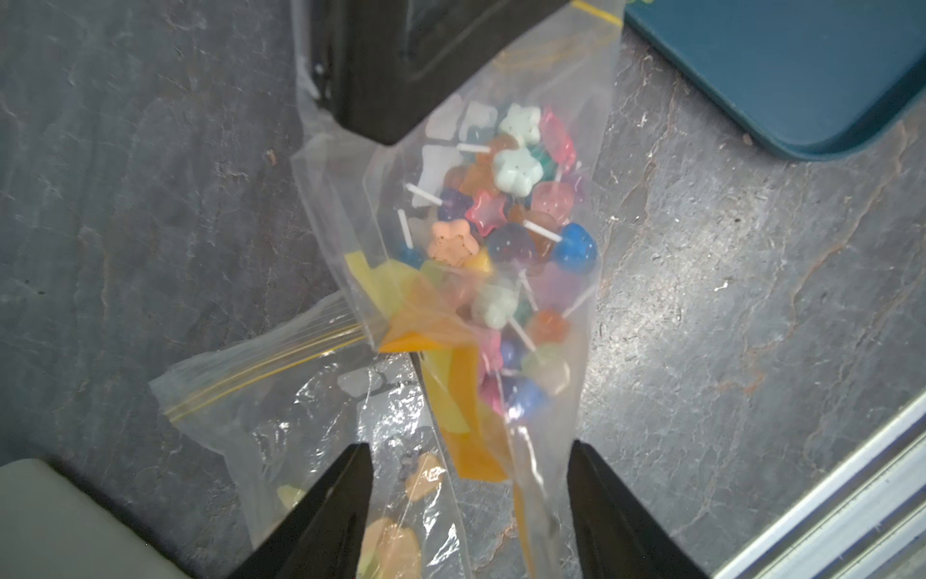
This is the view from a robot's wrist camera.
Operator: Estimate how much forward motion is left before the fingertips draw even with the dark blue tray at pixel (811, 69). [inches] No need to be exact.
Robot: 5 inches.
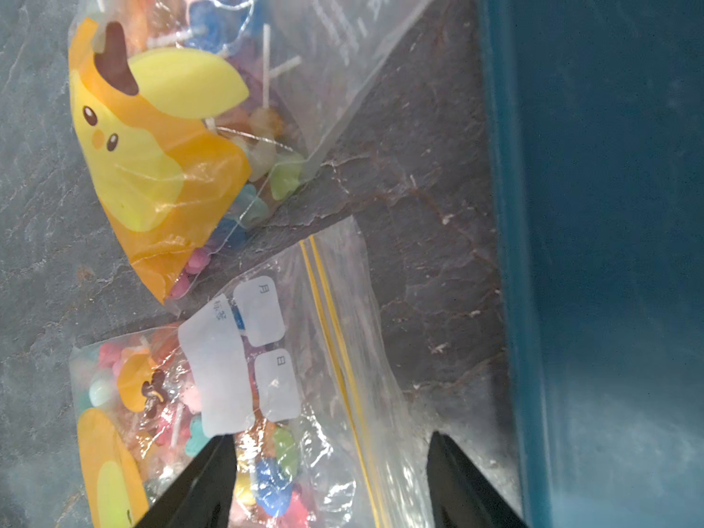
Operator: Estimate how much forward motion is left before the fingertips draw even with the blue tray at pixel (631, 91). [inches] No need to be exact.
Robot: 2 inches.
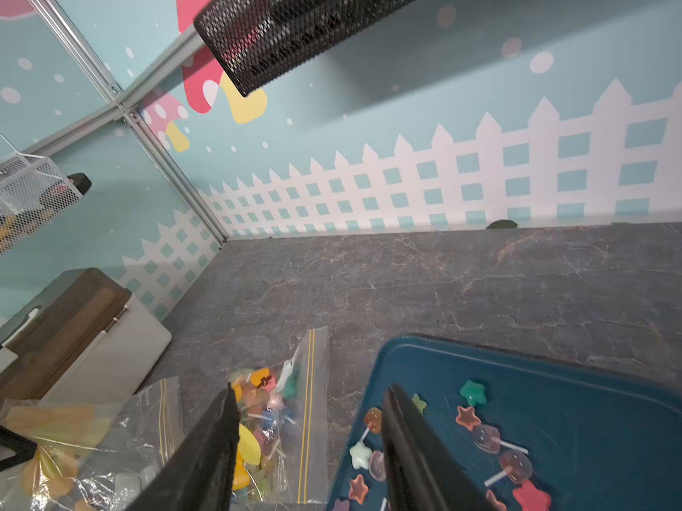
Operator: Estimate how much forward motion is left before the fingertips draw even with the blue tray at pixel (624, 448). [inches] No need to be exact.
Robot: 3 inches.
